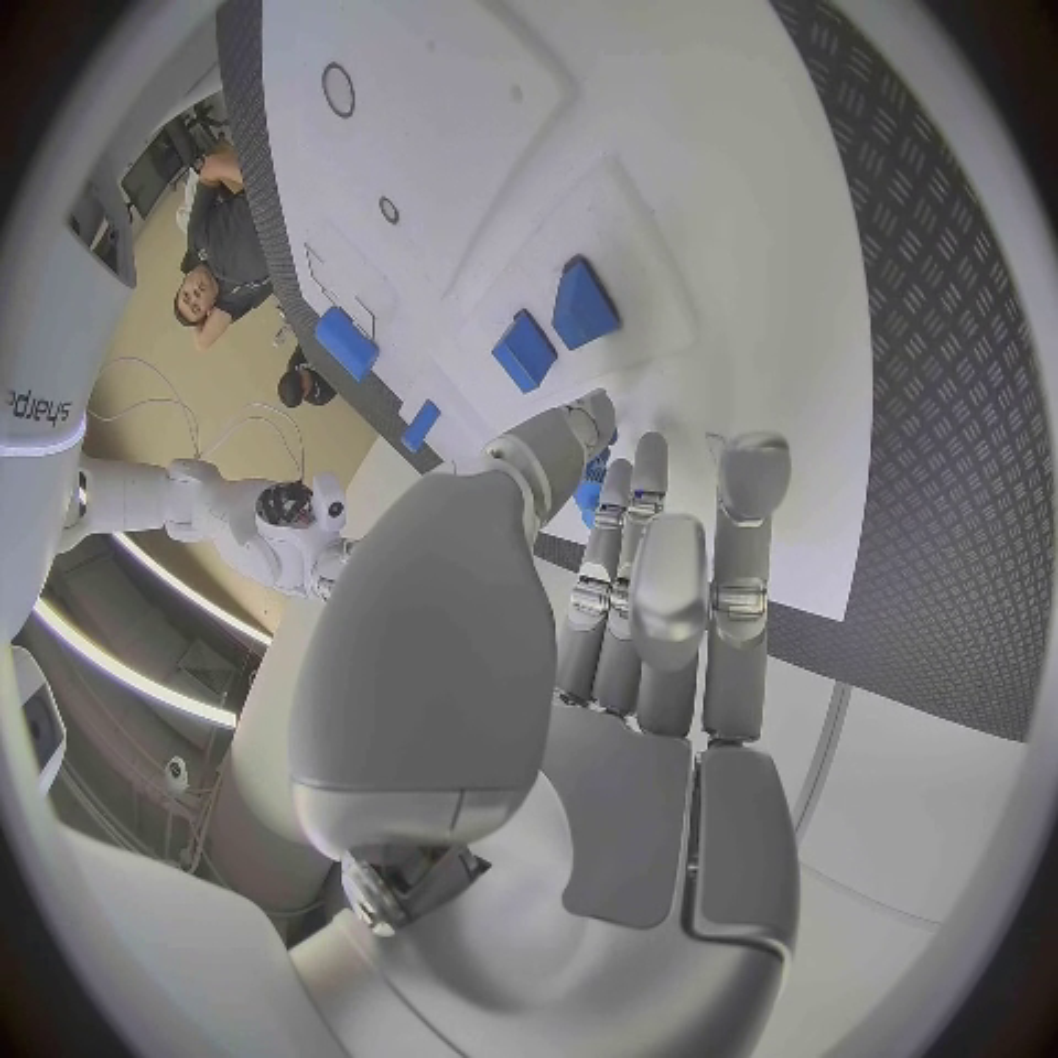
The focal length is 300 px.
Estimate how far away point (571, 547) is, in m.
0.34
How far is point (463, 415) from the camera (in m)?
0.22
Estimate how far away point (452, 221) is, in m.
0.09
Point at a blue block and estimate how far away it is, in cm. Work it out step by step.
Pixel: (585, 309)
Edges: (562, 272), (595, 339)
Apparent span = √((595 − 562)² + (339 − 272)²) = 75 px
Real span ≈ 2.1 cm
Depth = focal length × real span / apparent span = 300 × 2.1 / 75 = 8.4 cm
